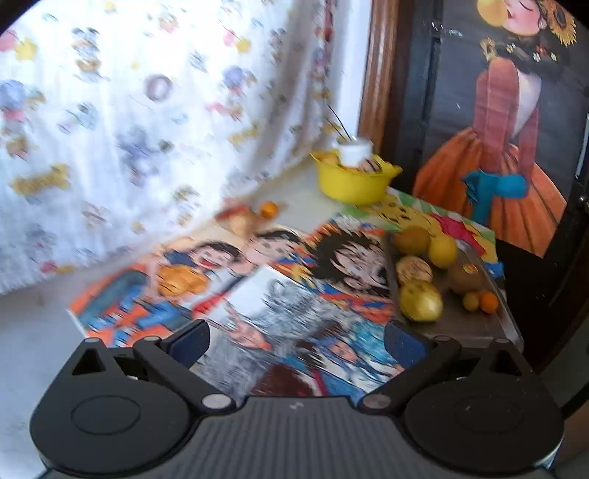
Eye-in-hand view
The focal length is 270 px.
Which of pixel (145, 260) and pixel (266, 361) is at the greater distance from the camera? pixel (145, 260)
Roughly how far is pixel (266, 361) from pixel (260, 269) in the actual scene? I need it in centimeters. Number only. 14.7
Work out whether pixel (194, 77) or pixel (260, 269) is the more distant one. pixel (260, 269)
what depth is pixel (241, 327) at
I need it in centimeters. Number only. 30.0
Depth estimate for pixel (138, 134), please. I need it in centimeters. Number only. 25.5
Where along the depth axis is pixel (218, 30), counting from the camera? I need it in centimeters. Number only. 26.5
